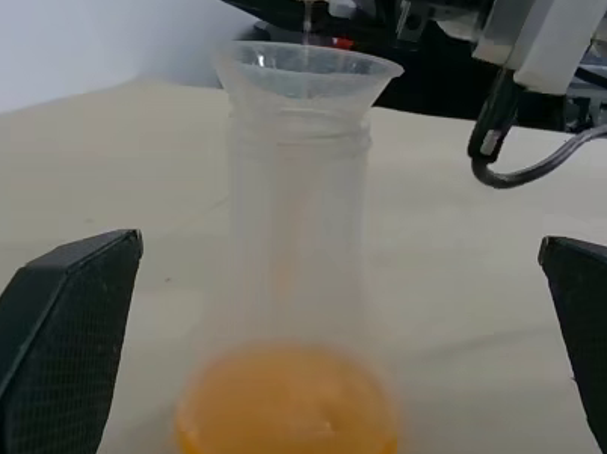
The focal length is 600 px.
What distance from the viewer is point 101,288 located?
8.3 cm

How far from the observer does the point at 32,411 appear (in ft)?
0.206

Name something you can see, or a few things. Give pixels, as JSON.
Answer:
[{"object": "orange liquid", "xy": [287, 432]}, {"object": "clear funnel", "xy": [307, 76]}, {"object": "bottle", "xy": [287, 290]}]

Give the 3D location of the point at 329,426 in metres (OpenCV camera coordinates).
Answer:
(0.011, 0.083, 0.248)

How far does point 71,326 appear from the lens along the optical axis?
0.072 meters

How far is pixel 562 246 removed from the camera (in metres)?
0.096

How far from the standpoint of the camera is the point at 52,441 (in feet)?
0.219

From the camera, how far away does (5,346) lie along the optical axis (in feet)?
0.205

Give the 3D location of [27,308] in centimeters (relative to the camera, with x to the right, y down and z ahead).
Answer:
(-3.1, 0.9, 6.7)

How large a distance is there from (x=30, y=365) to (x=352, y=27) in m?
0.198

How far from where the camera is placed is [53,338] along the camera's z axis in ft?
0.221

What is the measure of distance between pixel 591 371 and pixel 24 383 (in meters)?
0.074

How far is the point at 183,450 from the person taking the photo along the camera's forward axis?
23.1cm
